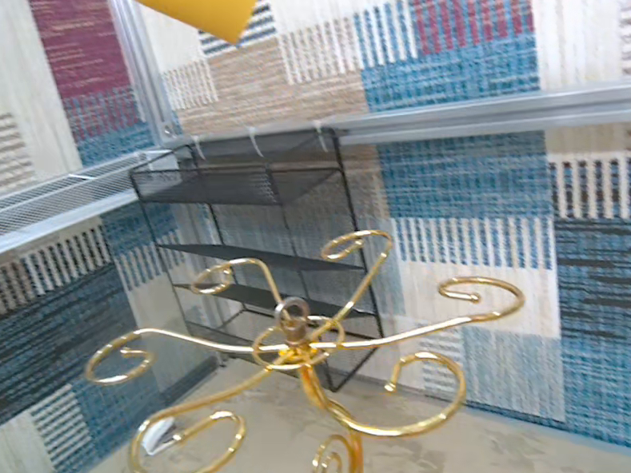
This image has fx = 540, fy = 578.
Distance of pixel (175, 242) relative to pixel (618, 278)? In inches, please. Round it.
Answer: roughly 28in
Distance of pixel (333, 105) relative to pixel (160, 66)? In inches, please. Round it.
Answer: roughly 14in
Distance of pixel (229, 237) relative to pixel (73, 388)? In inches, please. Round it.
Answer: roughly 14in
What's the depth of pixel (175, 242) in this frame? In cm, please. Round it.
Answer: Estimated at 100cm.
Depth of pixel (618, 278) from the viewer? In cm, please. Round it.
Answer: Approximately 59cm.
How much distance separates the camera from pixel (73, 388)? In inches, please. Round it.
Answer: It's roughly 34in from the lens.
